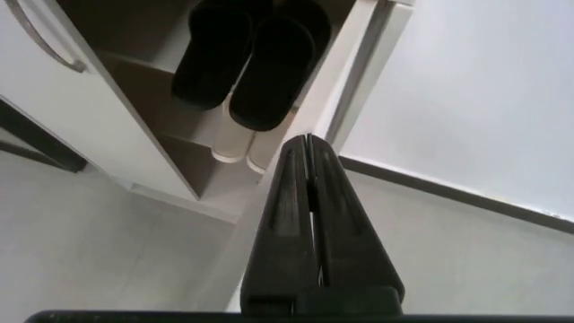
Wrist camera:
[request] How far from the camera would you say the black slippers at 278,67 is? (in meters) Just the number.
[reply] 0.416
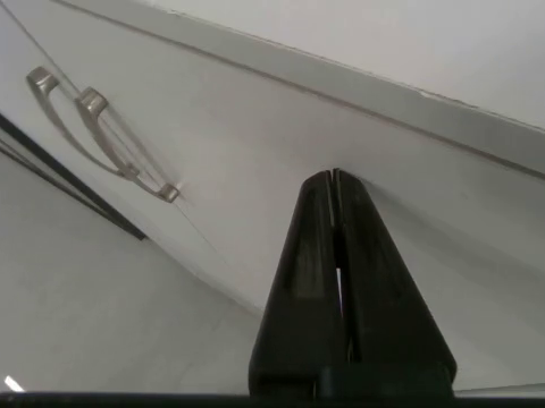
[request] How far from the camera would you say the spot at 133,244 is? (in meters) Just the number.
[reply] 1.091
